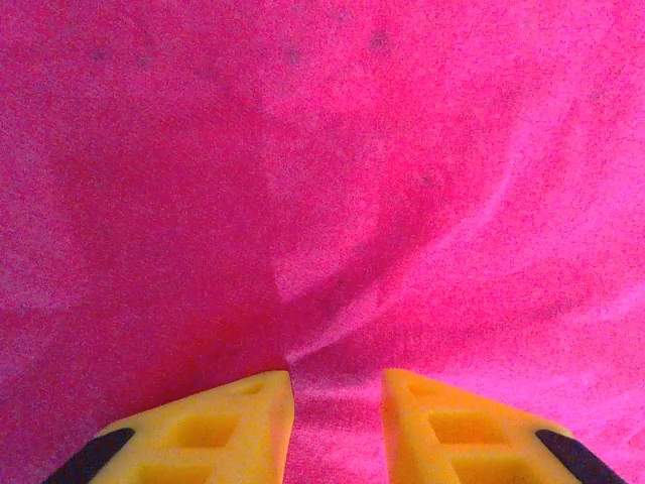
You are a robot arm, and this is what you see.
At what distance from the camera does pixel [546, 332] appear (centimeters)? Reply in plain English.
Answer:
Along the camera's viewing axis, pixel [546, 332] is 12.1 centimeters out.
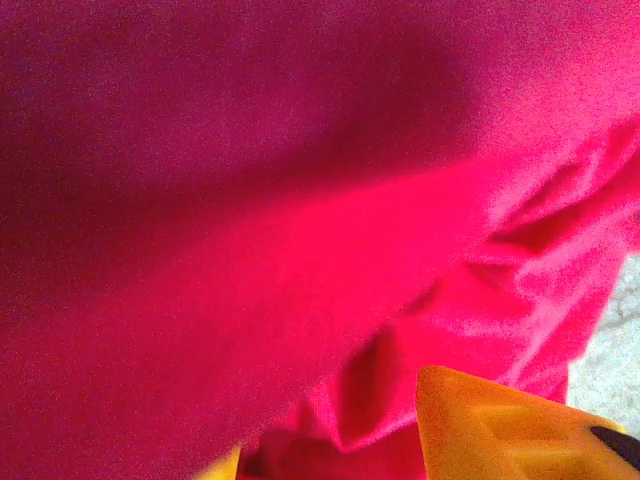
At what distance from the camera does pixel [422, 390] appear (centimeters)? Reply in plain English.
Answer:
Along the camera's viewing axis, pixel [422, 390] is 8.8 centimeters out.
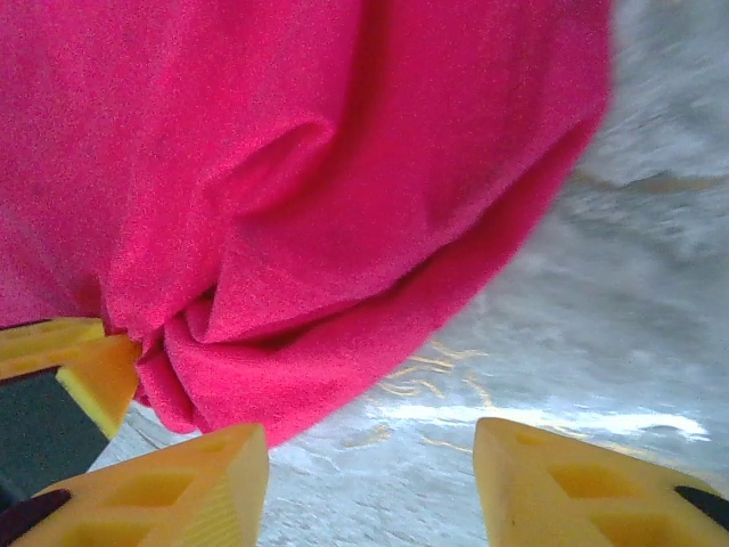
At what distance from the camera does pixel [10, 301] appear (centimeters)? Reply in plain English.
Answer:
Along the camera's viewing axis, pixel [10, 301] is 24.2 centimeters out.
